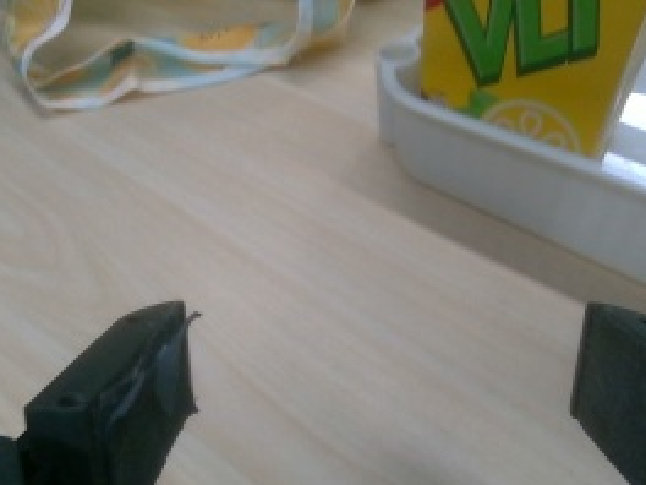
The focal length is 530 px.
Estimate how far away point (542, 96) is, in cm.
16.7
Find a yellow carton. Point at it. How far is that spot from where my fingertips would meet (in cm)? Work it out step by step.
Where the fingertips would meet: at (373, 335), depth ≈ 11.2 cm
Yellow carton: at (529, 62), depth ≈ 16.2 cm
Ahead = object depth - fingertip depth = 16.2 - 11.2 = 5.0 cm
Right of the fingertips ≈ 5.2 cm
Down from the fingertips ≈ -8.0 cm
Distance = √(ahead² + right² + down²) = √(5.0² + 5.2² + (-8.0)²) = 10.8 cm
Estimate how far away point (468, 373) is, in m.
0.158
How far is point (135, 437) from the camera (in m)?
0.073
